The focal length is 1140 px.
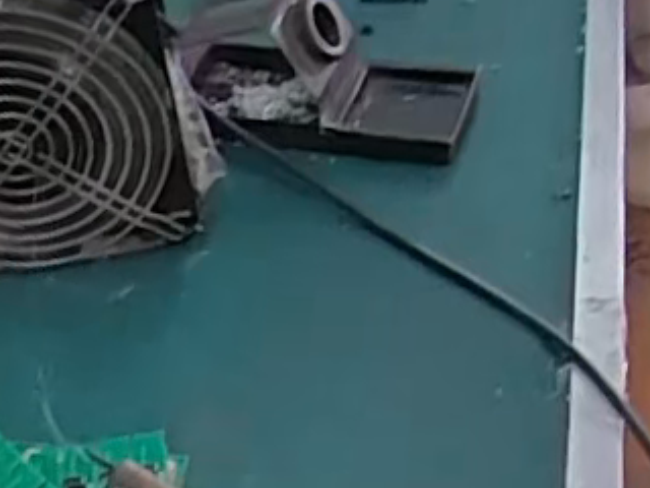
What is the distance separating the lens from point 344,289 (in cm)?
54.6

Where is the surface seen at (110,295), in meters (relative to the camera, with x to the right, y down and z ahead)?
(-0.102, 0.025, 0.538)

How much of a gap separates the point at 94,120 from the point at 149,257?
82 millimetres

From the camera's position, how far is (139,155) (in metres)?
0.521

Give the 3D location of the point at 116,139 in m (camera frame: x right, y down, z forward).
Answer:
(-0.094, -0.047, 0.512)

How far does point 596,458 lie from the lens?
1.438 ft

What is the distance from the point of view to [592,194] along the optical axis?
0.562m

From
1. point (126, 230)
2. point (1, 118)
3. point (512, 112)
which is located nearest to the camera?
point (1, 118)

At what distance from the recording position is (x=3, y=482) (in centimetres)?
42.1

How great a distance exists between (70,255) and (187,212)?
0.063 metres

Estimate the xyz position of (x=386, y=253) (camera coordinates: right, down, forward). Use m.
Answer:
(0.030, 0.004, 0.551)

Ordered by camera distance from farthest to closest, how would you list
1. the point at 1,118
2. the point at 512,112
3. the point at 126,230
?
the point at 512,112
the point at 126,230
the point at 1,118

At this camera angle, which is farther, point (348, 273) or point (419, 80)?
point (419, 80)

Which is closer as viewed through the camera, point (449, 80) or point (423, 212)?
point (423, 212)

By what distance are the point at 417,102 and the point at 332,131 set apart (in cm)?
5.5

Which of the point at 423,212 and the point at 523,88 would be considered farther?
the point at 523,88

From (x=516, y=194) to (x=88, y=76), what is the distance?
22.1 centimetres

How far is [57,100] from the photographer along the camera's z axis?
49.4 centimetres

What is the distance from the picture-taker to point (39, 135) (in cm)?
50.2

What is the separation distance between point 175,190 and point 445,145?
5.83 inches

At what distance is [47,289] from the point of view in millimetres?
541

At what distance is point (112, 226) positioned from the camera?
543mm

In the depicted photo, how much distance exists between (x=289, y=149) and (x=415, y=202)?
78 millimetres
